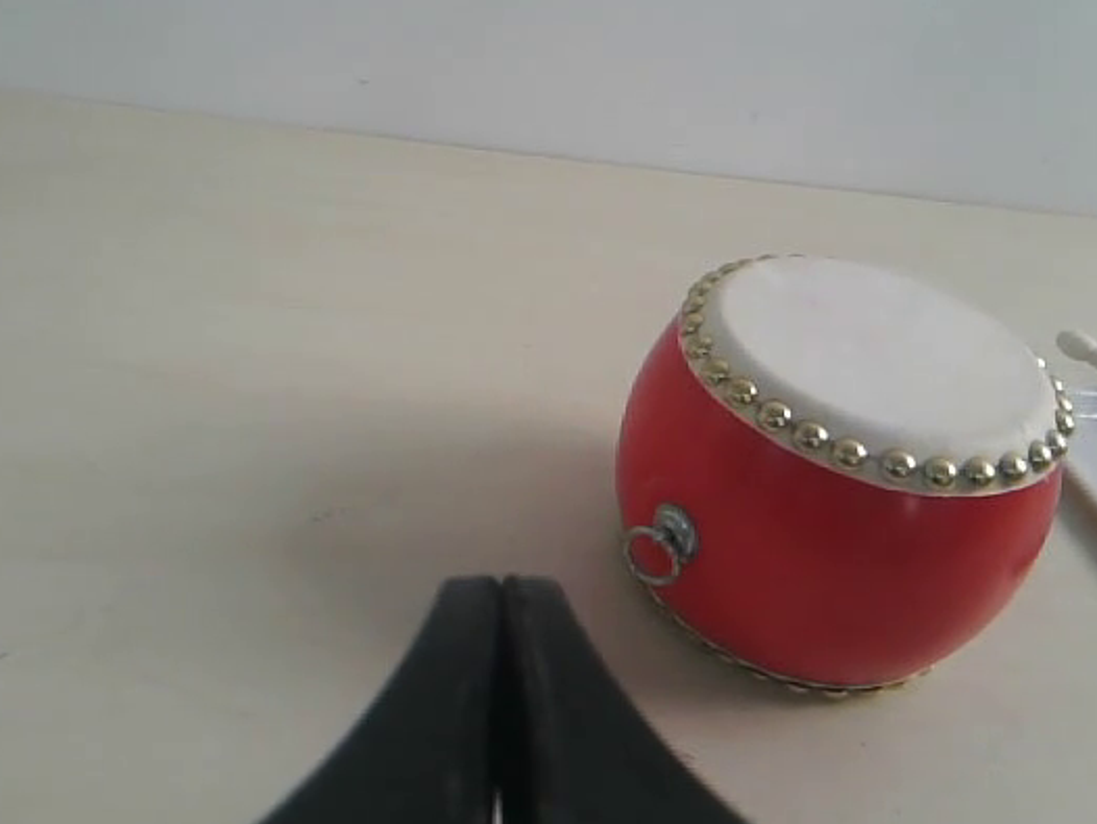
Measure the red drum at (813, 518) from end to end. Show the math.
True size ≈ 14.4 cm
Edges: (747, 667), (920, 283)
Size in the image = √((920 - 747)² + (667 - 283)²) = 421 px
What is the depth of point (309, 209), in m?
0.58
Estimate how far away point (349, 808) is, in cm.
7.1
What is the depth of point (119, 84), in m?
0.65
